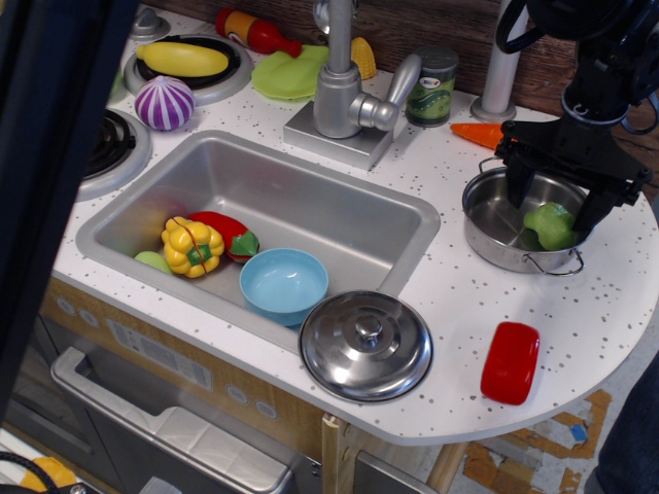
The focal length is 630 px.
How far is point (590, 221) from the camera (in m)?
0.453
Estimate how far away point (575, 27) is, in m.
0.281
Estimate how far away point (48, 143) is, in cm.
14.4
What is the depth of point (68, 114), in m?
0.143
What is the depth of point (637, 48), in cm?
33.4
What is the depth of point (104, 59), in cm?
14.2
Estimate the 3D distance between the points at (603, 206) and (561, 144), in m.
0.056
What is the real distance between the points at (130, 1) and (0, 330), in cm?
9.0
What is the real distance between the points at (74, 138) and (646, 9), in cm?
28.4
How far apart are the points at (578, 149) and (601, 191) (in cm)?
3.8
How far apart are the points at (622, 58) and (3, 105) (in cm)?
33.9
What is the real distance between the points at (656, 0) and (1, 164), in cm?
30.5
